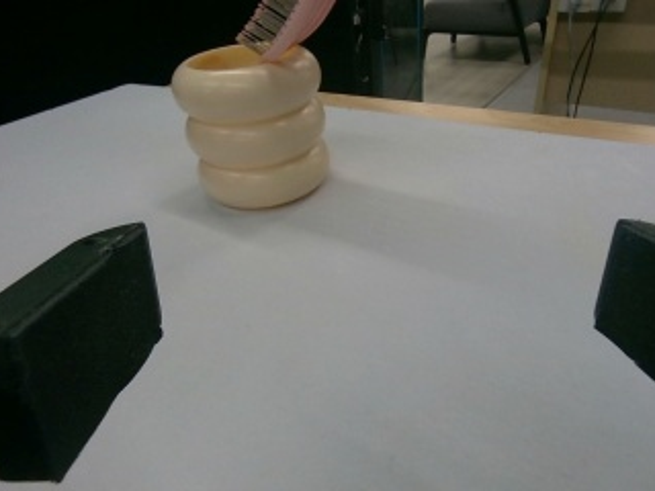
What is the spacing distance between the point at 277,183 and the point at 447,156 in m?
0.150

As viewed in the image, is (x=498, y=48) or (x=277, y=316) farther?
(x=498, y=48)

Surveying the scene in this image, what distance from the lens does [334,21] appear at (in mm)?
1477

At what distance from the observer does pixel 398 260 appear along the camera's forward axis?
263 mm

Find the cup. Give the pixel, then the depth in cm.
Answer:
(254, 125), 29.5 cm

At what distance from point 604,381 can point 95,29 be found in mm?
1449

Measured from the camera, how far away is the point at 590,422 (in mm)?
166

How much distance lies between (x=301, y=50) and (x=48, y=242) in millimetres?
227

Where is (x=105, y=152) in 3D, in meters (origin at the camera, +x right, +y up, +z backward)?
(-0.227, 0.095, -0.462)

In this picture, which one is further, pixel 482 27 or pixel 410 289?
pixel 482 27

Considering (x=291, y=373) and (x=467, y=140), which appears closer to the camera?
(x=291, y=373)

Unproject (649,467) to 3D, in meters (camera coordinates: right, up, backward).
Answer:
(0.112, -0.078, -0.150)

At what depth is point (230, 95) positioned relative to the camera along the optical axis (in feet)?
0.920

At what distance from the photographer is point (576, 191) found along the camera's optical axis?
30.2cm

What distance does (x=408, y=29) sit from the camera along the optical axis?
1850mm

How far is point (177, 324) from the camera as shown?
240 mm

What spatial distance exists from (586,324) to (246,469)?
164 millimetres

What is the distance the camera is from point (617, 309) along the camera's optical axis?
0.277 ft
